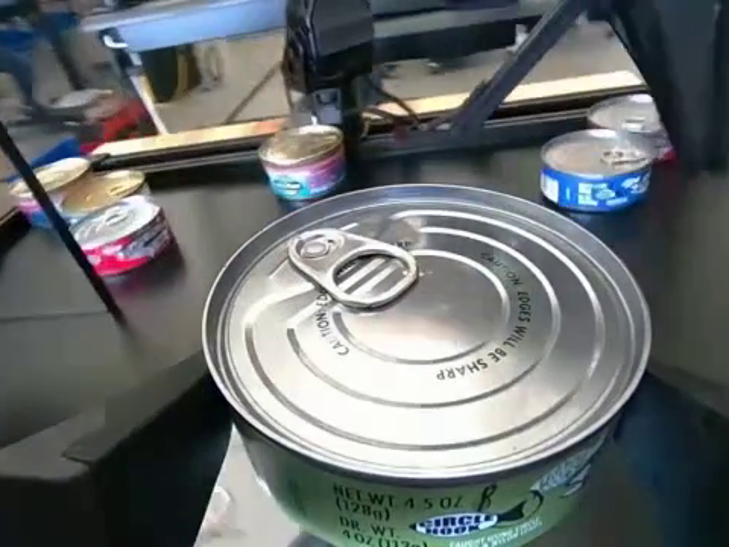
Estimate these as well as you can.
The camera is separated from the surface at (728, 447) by 7.0 centimeters.
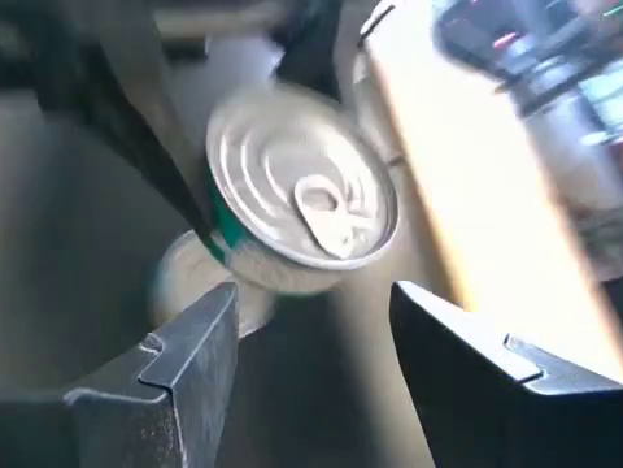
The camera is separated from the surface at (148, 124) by 13.1 centimeters.
